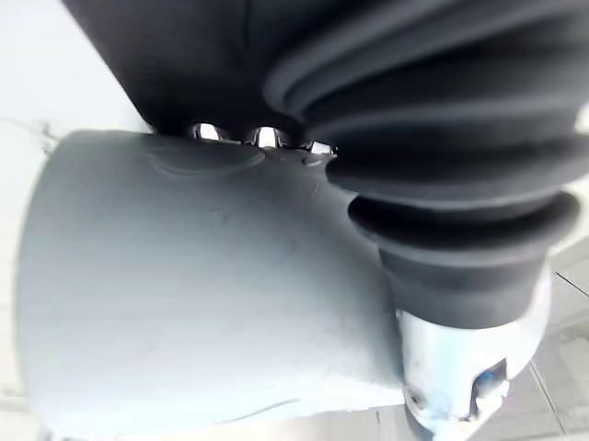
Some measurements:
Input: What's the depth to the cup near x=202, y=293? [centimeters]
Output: 7.1 cm from the camera.
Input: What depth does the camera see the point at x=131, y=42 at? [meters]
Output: About 0.063 m from the camera.
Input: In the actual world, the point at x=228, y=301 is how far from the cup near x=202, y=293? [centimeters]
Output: Estimated: 0.7 cm.
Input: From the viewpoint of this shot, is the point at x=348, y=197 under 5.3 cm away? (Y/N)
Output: N
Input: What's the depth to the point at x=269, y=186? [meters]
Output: 0.084 m or so.
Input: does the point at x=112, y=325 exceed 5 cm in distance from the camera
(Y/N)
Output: Y
